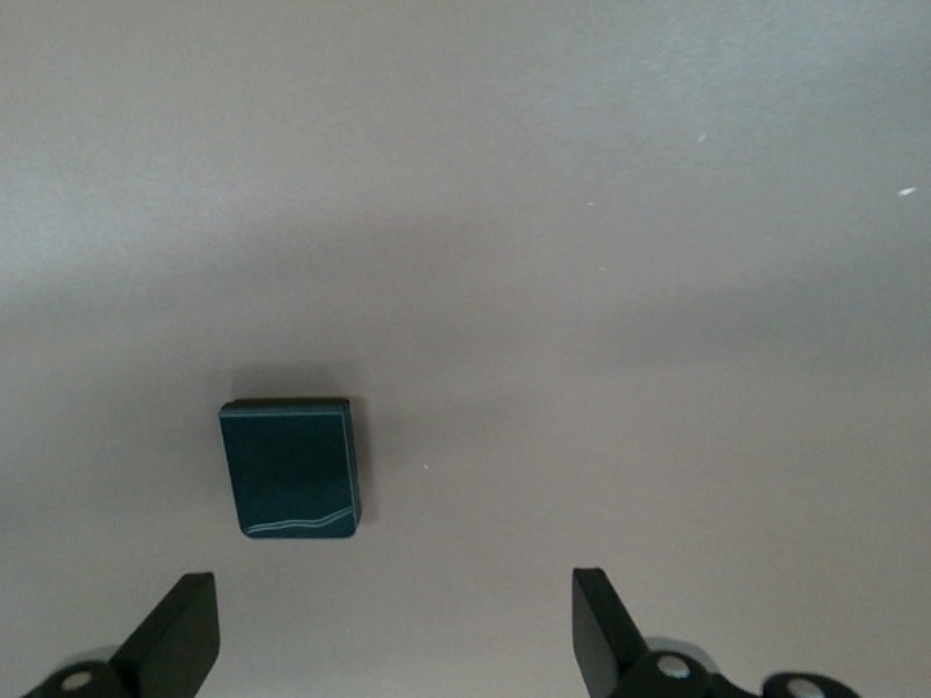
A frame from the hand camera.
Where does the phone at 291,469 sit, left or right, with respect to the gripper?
left

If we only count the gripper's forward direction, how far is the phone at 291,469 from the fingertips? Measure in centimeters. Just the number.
17.2

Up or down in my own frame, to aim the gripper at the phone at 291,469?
down

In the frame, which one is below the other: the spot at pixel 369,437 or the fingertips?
the fingertips

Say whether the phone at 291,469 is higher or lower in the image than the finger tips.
higher

